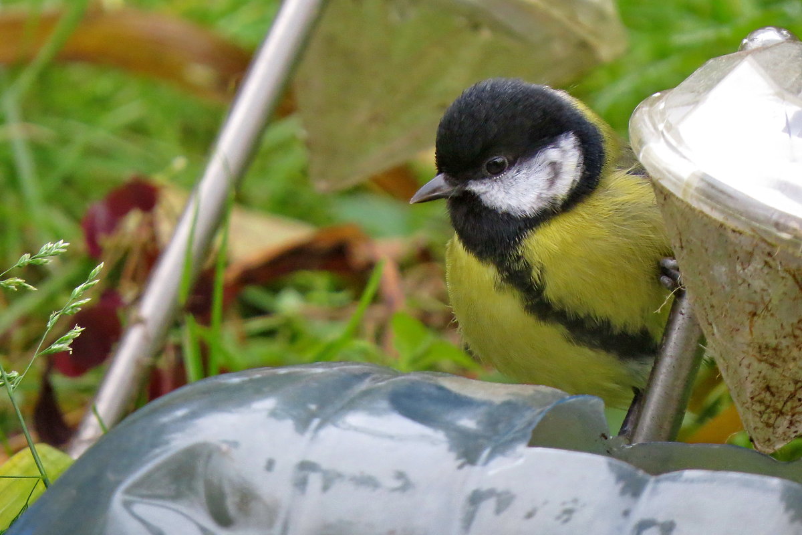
> Would you mind estimating how wide the great tit bird is?
[1] 4.6 cm [2] 2.2 cm
[1]
> what depth is the great tit bird at
[1] 29.1 cm [2] 118.9 cm [3] 46.5 cm [4] 74.4 cm
[1]
